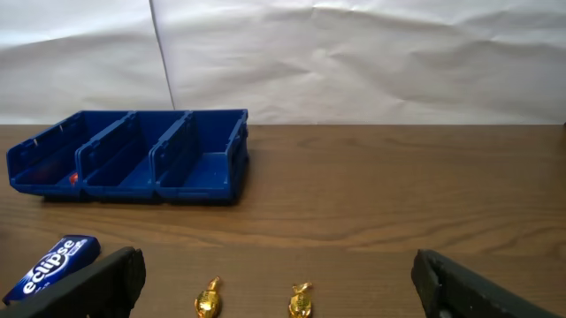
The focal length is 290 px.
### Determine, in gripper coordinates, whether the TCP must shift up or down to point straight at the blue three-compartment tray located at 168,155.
Down.

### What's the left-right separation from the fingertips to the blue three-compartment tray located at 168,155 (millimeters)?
158mm to the left.

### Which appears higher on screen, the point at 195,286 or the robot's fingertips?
The robot's fingertips.

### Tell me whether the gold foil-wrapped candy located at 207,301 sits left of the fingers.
Yes.

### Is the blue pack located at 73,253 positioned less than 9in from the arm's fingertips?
No.

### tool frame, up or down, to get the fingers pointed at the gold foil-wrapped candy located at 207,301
Down.

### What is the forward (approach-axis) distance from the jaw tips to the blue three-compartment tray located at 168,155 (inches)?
About 10.7in.

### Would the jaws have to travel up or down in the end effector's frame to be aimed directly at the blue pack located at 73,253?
Down.

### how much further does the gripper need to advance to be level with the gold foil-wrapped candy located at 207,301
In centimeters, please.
About 9.5cm.

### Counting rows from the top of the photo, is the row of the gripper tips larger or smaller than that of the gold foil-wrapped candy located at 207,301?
Smaller.

